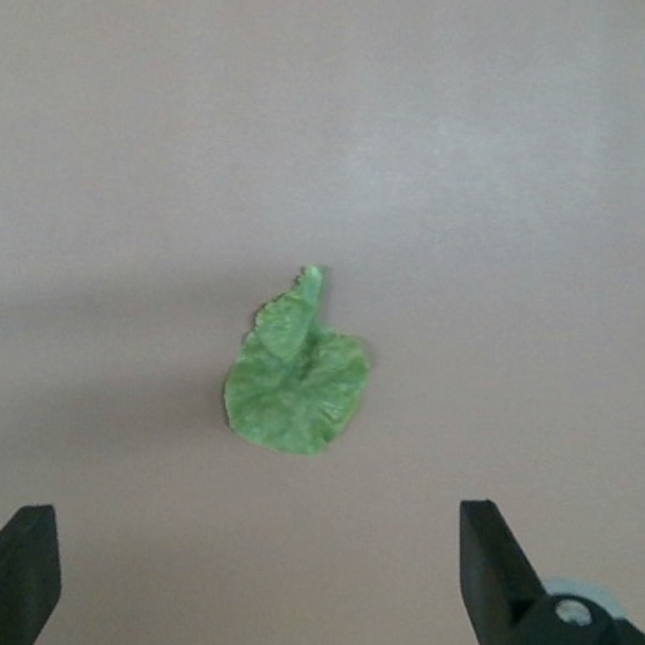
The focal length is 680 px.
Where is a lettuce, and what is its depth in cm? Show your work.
Location: (300, 390)
Endpoints: (245, 336), (361, 391)
Size in the image = √((361 - 245)² + (391 - 336)²) = 128 px
Physical size ≈ 10.1 cm
Depth = focal length × physical size / size in the image = 680 × 10.1 / 128 = 53.7 cm
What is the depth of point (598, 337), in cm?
53.3
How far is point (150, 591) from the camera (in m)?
0.550
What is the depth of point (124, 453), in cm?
54.4
